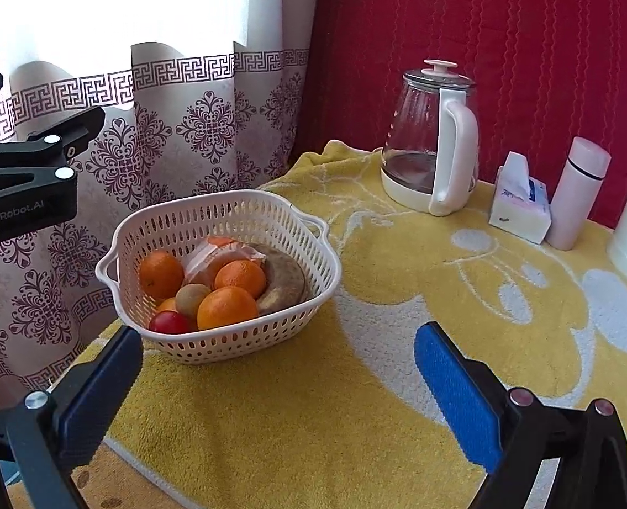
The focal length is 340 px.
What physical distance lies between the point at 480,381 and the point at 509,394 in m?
0.011

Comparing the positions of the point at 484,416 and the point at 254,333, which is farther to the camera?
the point at 254,333

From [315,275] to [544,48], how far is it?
2.740 ft

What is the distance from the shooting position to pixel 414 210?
1.541ft

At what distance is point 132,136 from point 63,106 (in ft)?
0.419

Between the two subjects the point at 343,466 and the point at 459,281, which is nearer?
the point at 343,466

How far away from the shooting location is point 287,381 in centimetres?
24.4

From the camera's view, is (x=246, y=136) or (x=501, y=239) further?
(x=246, y=136)

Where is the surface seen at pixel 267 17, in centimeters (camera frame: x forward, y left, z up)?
(63.4, 9.3, 54.1)

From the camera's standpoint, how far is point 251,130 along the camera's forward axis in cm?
77.5

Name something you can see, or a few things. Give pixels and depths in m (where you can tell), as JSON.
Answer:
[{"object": "small red fruit", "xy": [171, 323], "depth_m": 0.213}, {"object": "glass kettle", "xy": [431, 142]}, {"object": "greenish-brown round fruit", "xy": [193, 297], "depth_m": 0.226}, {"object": "pale pink flask", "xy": [577, 192]}, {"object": "yellow towel", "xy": [364, 418], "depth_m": 0.224}, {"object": "red backdrop", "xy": [530, 4]}]

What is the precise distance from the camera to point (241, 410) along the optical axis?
0.711 ft

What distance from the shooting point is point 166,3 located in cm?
45.0

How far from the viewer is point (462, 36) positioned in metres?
0.671

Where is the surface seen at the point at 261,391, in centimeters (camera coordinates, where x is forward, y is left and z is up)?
(23.3, 3.6, -10.1)

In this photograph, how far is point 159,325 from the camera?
0.689 ft

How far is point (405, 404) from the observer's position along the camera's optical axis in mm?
235

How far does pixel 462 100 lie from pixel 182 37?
0.496 metres
